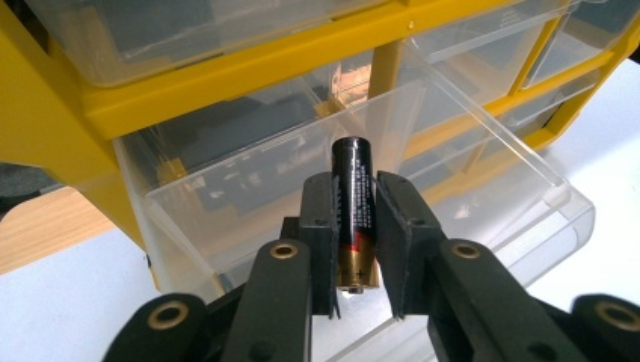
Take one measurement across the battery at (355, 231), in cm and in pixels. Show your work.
Real size ≈ 4.9 cm
Endpoints: (351, 137), (358, 292)
Size in pixels = √((358 - 351)² + (292 - 137)²) = 155 px
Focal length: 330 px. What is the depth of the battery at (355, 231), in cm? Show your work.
Depth = focal length × real size / size in pixels = 330 × 4.9 / 155 = 10.4 cm
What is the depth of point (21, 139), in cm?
8.4
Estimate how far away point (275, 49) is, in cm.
11.2
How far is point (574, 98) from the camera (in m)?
0.315
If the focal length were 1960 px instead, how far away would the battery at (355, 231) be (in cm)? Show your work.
Depth = focal length × real size / size in pixels = 1960 × 4.9 / 155 = 62.0 cm
